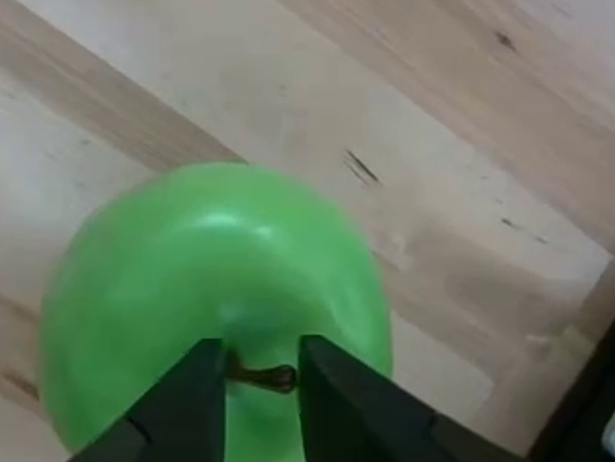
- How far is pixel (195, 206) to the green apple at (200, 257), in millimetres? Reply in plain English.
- The direct distance between pixel (195, 206) and the green apple at (200, 257) works out to 10 mm.
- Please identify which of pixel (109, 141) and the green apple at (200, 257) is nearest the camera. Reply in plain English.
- Of the two, pixel (109, 141) and the green apple at (200, 257), the one nearest the camera is the green apple at (200, 257).
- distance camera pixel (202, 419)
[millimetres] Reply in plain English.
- From where the picture was taken, pixel (202, 419) is about 71 mm away.
